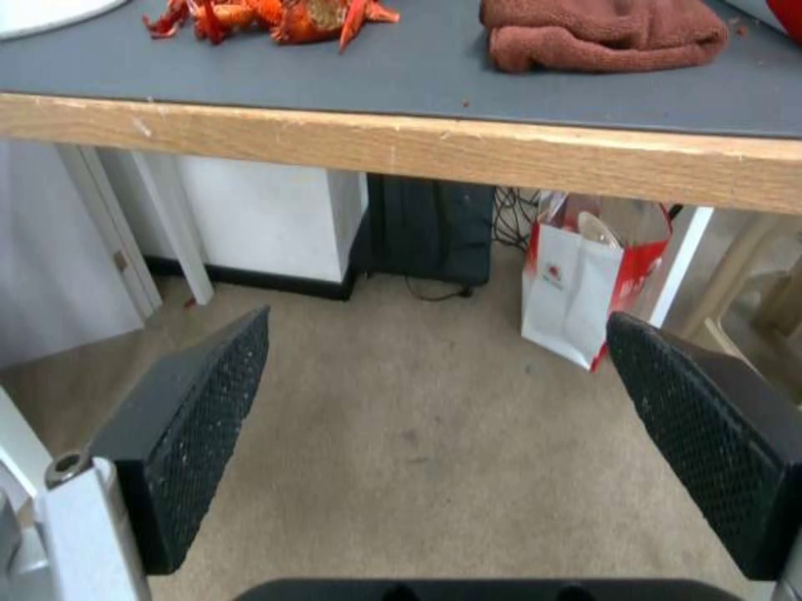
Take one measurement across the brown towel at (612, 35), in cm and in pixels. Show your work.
True span ~ 13.2 cm
Endpoints: (489, 35), (727, 35)
Span in the image = 727 - 489 = 238 px
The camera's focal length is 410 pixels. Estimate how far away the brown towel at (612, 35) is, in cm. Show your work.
Depth = focal length * true span / span in the image = 410 * 13.2 / 238 = 22.7 cm
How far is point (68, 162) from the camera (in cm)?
90.5
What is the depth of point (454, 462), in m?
0.851
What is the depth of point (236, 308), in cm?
116.0
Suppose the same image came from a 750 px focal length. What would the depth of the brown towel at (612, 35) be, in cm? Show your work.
Depth = focal length * true span / span in the image = 750 * 13.2 / 238 = 41.6 cm
